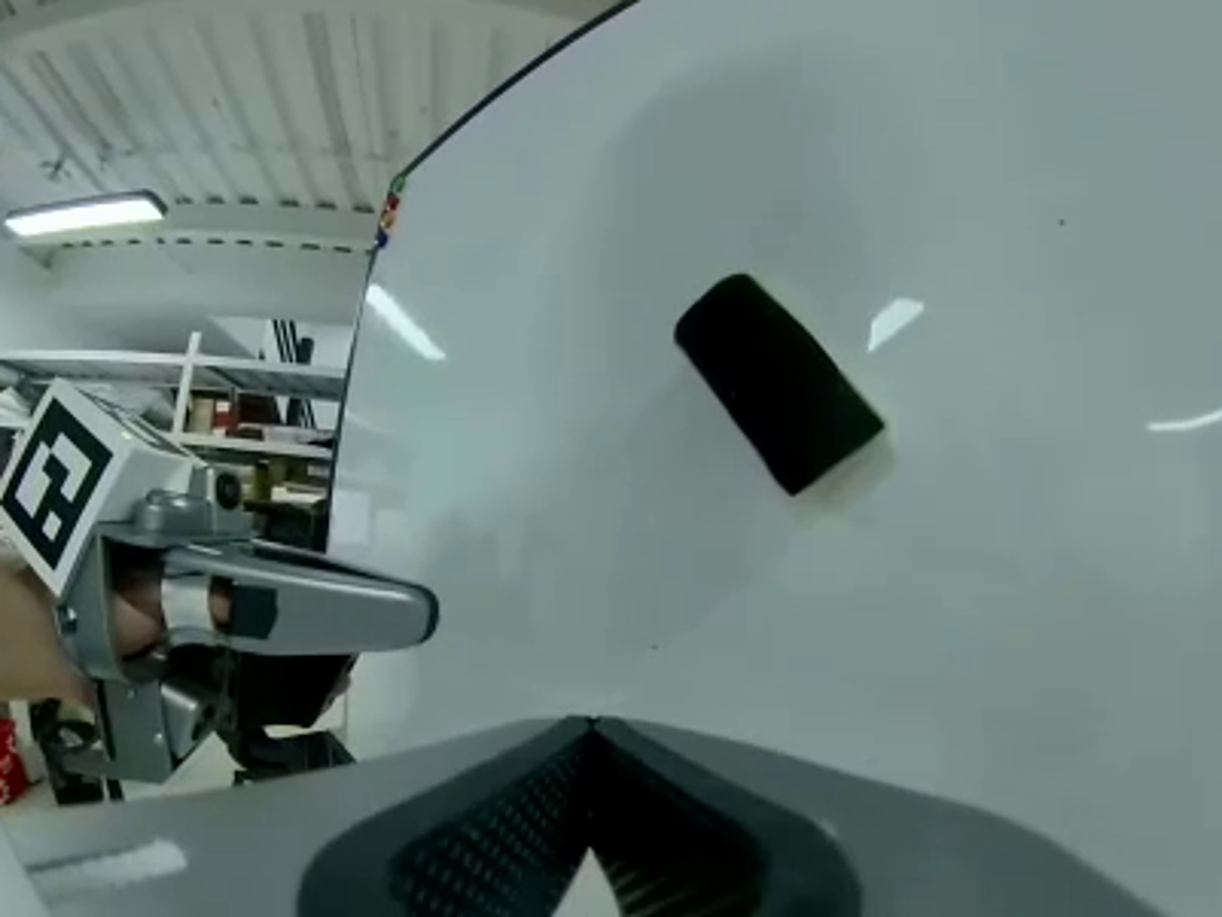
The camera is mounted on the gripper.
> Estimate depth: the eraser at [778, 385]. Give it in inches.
8.6
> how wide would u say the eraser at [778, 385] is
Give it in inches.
2.3
